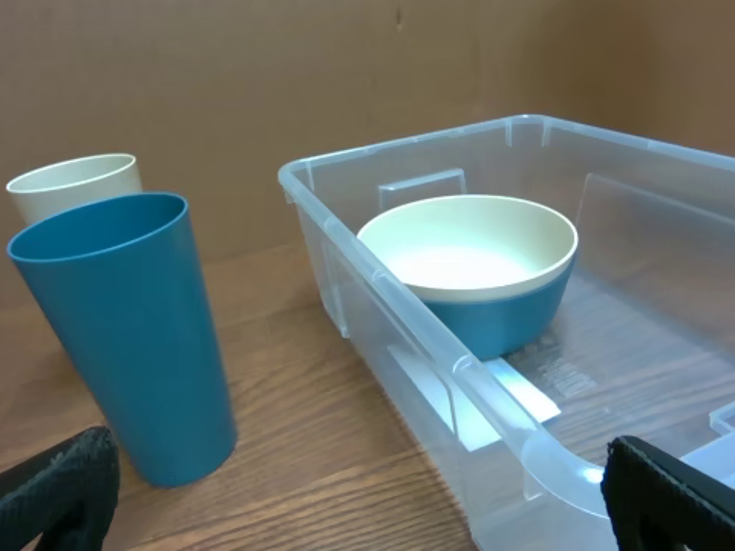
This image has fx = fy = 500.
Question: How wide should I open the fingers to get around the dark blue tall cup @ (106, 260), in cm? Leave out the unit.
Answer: 7.6

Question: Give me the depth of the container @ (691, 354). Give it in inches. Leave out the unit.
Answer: 14.3

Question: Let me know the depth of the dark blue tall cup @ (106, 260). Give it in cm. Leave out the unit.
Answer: 22.9

